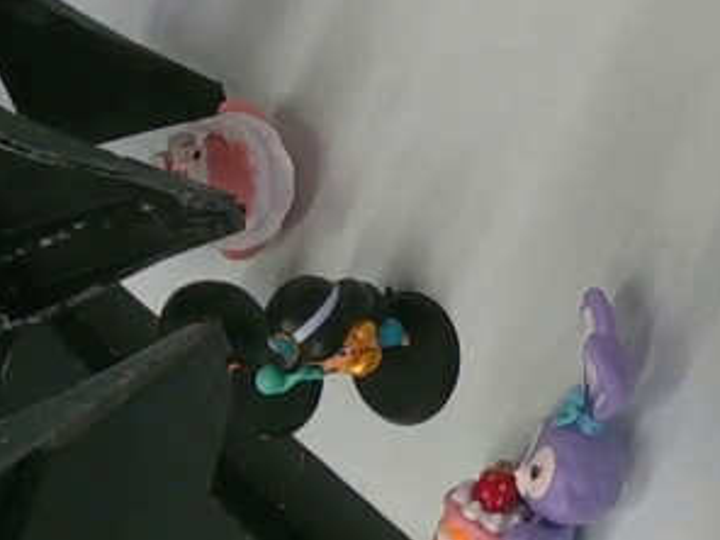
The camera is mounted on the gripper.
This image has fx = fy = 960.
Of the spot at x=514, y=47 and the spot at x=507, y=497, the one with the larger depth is the spot at x=514, y=47.
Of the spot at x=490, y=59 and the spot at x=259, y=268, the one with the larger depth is the spot at x=259, y=268.
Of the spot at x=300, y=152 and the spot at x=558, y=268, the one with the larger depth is the spot at x=300, y=152.
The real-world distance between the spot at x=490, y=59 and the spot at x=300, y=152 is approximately 0.091 metres.
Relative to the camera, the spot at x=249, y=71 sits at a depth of 0.404 metres.
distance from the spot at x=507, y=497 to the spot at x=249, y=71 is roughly 0.215 metres
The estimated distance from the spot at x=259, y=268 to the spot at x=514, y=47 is 0.139 metres.
